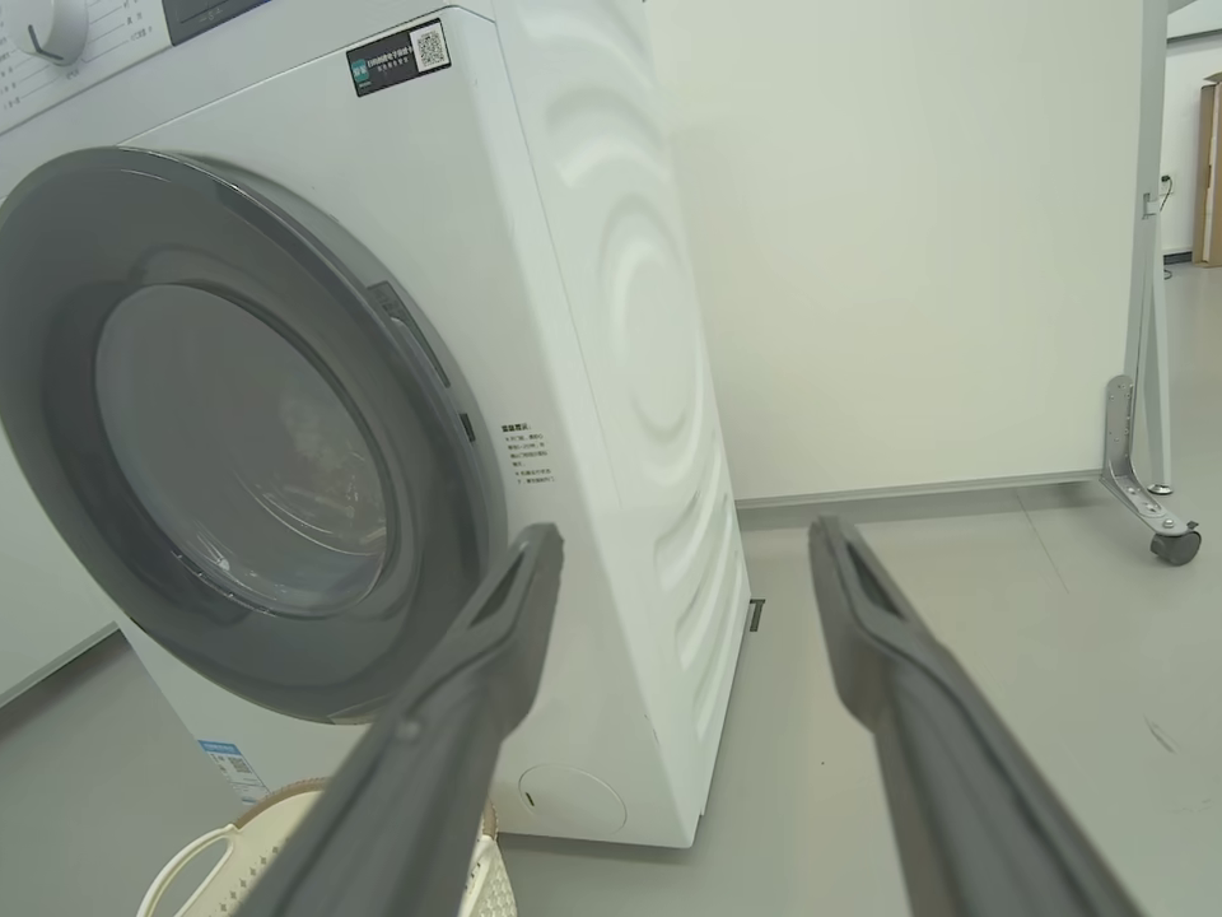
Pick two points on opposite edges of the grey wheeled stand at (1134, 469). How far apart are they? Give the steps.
Real size ≈ 26.4 cm
Edges: (1106, 405), (1176, 564)
Apparent size = √((1176 − 1106)² + (564 − 405)²) = 174 px
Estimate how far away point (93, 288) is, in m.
0.462
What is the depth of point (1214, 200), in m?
2.255
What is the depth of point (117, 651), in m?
1.252
